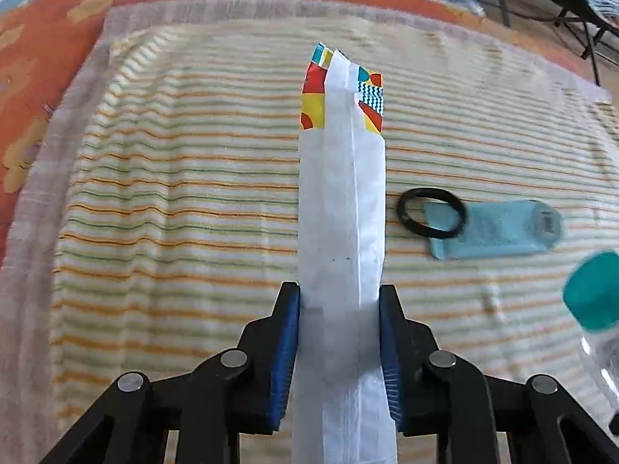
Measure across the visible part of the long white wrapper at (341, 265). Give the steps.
True span ≈ 2.9 cm
Opposite edges: (297, 266), (383, 265)
Apparent span = √((383 − 297)² + (266 − 265)²) = 86 px
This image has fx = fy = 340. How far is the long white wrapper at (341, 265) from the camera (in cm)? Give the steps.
Distance = focal length × true span ÷ apparent span = 340 × 2.9 ÷ 86 = 11.5 cm
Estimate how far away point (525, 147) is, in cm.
25.2
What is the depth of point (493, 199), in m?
0.21
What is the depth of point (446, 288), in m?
0.18
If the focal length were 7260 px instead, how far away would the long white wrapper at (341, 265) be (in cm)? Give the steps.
Distance = focal length × true span ÷ apparent span = 7260 × 2.9 ÷ 86 = 244.8 cm
